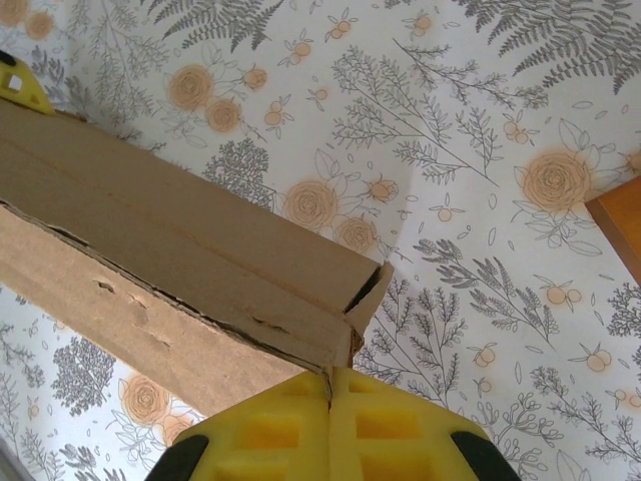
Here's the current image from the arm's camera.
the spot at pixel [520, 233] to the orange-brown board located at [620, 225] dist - 56mm.
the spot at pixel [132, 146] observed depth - 319mm.
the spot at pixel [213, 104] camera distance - 321mm.
